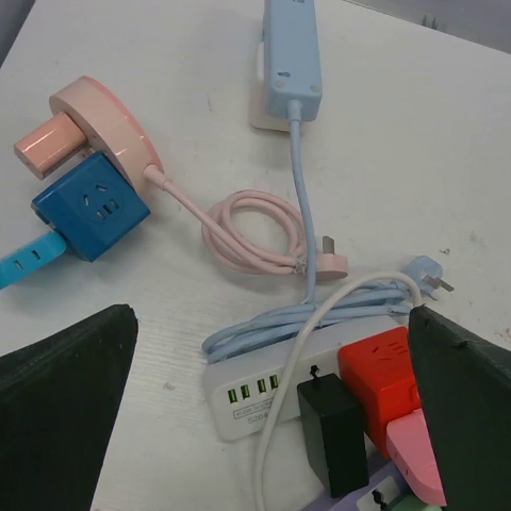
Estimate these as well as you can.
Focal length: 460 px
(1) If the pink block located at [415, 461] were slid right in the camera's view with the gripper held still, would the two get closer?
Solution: no
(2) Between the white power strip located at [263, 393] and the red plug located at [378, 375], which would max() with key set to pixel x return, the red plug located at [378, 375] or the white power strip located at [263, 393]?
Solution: the red plug
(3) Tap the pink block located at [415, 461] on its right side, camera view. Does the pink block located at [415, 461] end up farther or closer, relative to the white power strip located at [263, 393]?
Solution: closer
